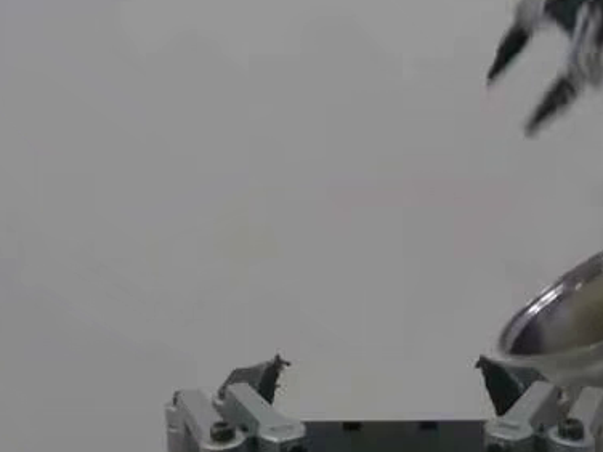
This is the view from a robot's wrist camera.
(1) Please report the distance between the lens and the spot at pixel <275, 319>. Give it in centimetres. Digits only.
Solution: 67.3
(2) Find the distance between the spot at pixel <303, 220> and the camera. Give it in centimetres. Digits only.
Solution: 68.6
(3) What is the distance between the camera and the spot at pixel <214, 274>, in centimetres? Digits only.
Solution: 68.3
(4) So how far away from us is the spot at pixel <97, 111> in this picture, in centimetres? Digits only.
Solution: 71.7
